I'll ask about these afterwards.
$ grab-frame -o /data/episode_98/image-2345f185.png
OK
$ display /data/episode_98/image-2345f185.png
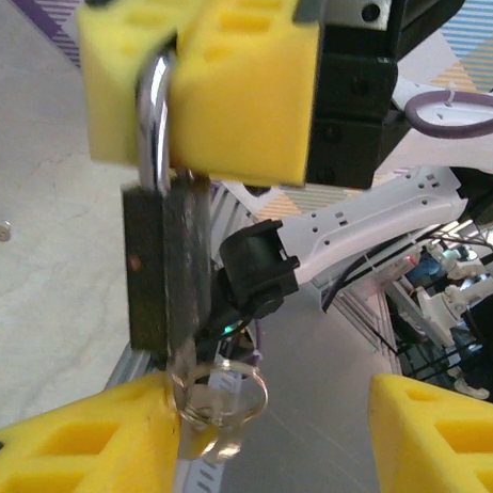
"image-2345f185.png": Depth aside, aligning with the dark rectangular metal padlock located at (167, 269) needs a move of 2 cm left and 4 cm up.
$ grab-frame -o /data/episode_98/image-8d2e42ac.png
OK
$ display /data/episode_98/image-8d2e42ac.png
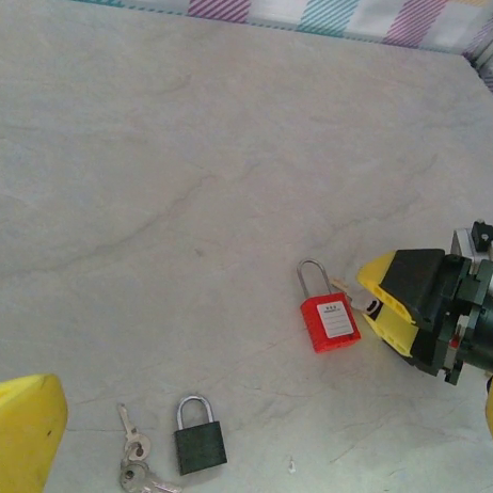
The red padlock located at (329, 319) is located 28 cm from the end effector's fingertips.
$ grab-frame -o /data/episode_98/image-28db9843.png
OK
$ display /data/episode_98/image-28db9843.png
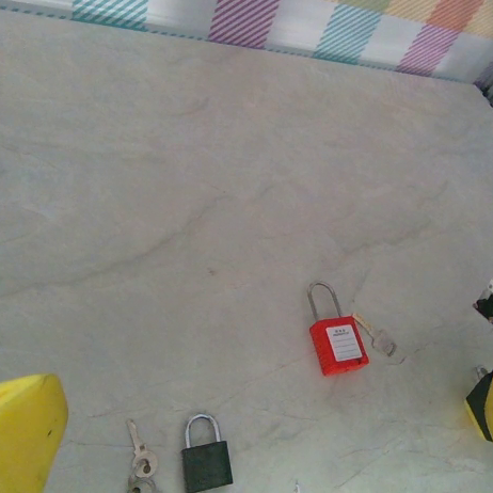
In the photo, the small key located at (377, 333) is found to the right of the gripper.
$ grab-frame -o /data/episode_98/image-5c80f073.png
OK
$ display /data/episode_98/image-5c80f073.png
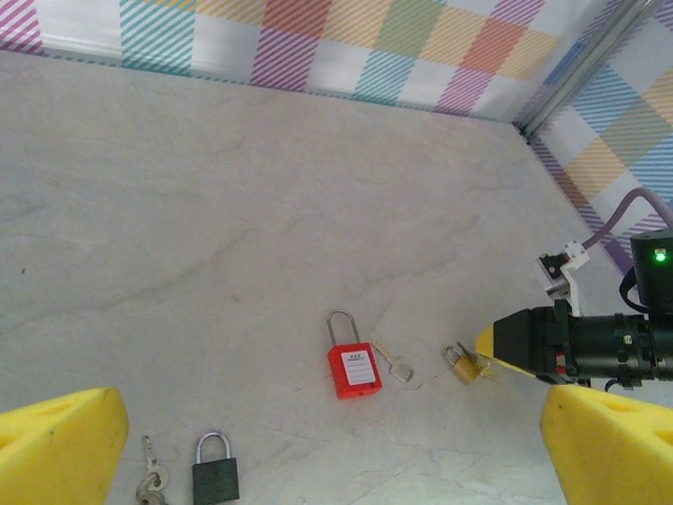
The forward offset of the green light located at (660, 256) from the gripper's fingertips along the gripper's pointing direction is 22 cm.
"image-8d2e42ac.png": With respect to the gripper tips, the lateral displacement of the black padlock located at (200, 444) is 5 cm left.
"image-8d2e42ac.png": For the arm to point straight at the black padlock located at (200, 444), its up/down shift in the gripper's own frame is 18 cm down.
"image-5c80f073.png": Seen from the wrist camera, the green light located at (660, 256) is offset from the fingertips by 26 cm right.
